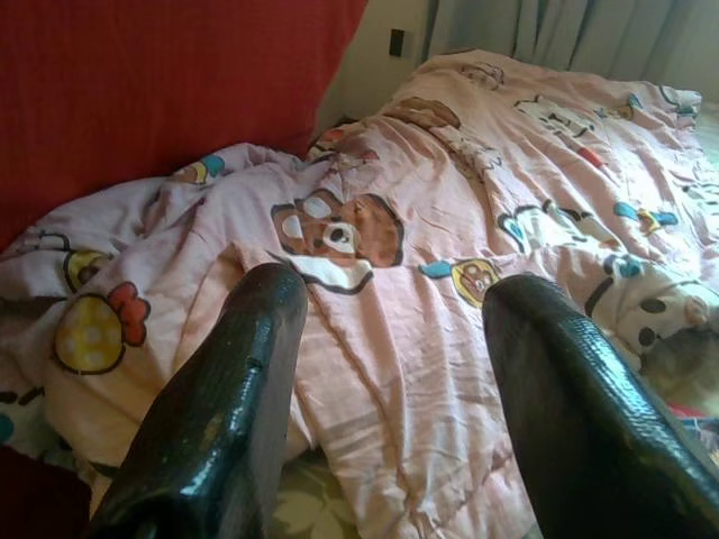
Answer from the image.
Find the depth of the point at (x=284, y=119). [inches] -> 29.7 in, roughly.
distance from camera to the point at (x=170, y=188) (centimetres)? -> Looks like 53.8 cm.
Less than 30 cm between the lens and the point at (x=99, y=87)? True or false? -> false
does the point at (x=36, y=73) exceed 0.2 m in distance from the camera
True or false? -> true
